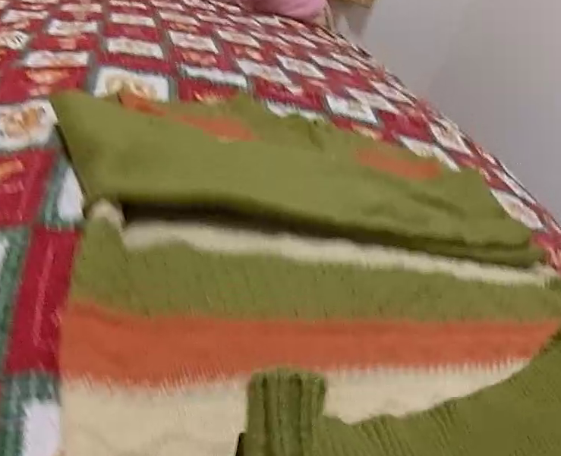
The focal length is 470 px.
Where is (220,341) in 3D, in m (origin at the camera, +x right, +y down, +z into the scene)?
(-0.024, 0.044, 0.177)

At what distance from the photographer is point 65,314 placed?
0.523 ft

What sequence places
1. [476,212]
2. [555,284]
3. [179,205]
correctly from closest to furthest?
1. [179,205]
2. [555,284]
3. [476,212]

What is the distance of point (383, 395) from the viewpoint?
18.2 centimetres

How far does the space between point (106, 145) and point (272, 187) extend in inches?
4.17

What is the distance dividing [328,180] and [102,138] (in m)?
0.154

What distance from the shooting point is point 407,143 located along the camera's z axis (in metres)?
0.575

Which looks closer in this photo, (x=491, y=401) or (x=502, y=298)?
(x=491, y=401)

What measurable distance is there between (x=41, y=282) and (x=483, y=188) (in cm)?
44.8

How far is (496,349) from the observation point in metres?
0.241

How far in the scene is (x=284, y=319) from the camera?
201 mm

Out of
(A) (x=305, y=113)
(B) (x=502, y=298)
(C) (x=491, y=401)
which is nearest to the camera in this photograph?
(C) (x=491, y=401)

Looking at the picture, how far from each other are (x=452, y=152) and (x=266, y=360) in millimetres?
546

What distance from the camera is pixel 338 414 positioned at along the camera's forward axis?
0.166 meters

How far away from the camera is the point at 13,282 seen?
17.7cm

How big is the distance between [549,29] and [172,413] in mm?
1870

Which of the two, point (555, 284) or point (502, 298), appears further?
point (555, 284)

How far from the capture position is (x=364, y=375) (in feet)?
0.616

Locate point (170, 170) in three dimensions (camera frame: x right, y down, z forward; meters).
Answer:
(-0.062, -0.034, 0.261)

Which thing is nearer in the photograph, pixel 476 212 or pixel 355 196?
pixel 355 196

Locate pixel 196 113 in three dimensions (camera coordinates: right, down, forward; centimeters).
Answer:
(-7.1, -10.1, 39.2)

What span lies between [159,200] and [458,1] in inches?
80.34

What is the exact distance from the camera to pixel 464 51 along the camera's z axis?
182.5cm
